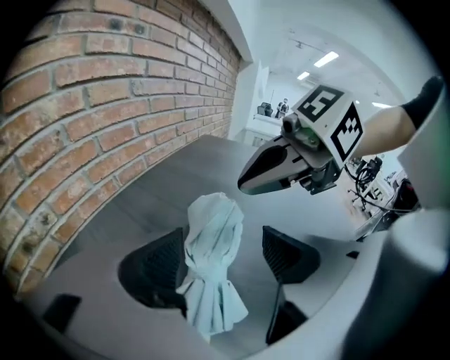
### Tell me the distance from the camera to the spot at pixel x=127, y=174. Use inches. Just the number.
10.4

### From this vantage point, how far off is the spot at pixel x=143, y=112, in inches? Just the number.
9.7

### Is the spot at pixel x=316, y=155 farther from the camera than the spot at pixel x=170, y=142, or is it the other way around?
spot at pixel x=170, y=142

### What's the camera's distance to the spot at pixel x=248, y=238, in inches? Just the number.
8.7

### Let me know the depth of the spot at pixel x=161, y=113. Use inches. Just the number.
12.2

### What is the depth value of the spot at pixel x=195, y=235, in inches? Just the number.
5.0

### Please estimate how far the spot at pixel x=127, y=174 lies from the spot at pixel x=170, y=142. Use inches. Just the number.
8.5

